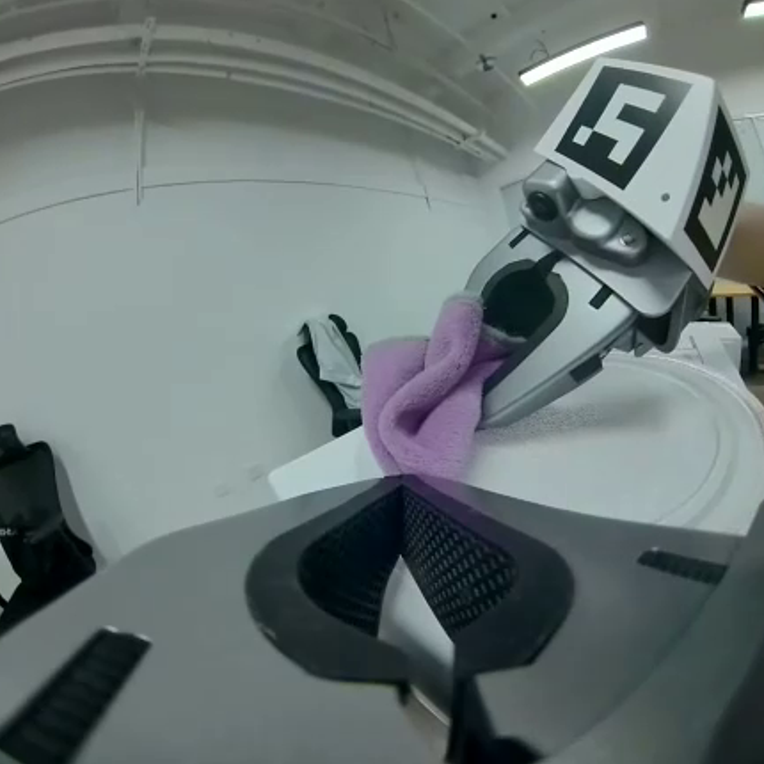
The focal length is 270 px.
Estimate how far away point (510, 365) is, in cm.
13.0
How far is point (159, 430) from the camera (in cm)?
111.8
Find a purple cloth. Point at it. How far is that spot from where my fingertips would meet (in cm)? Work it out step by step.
Where the fingertips would meet: pixel (415, 468), depth ~ 11.0 cm
Purple cloth: pixel (421, 389), depth ~ 13.2 cm
Ahead = object depth - fingertip depth = 13.2 - 11.0 = 2.2 cm
Right of the fingertips ~ 0.5 cm
Down from the fingertips ~ -3.1 cm
Total distance = sqrt(ahead**2 + right**2 + down**2) = sqrt(2.2**2 + 0.5**2 + (-3.1)**2) = 3.8 cm
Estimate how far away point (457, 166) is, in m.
3.025
